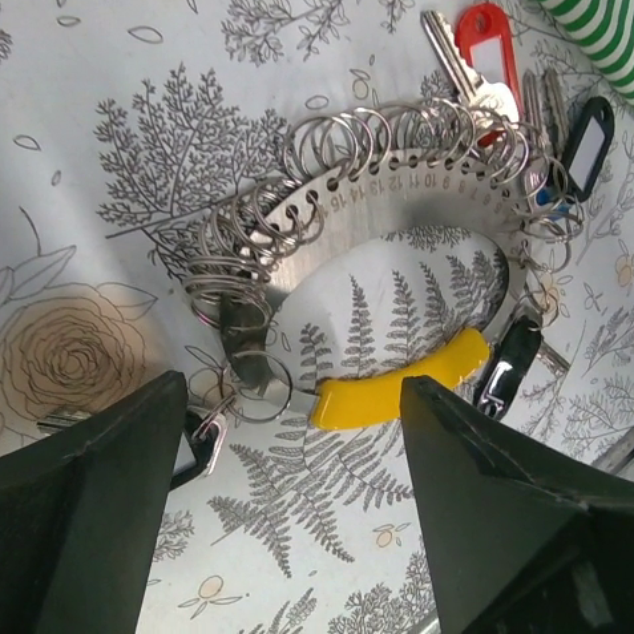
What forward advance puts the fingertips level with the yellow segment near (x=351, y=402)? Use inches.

0.5

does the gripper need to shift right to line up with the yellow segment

Yes

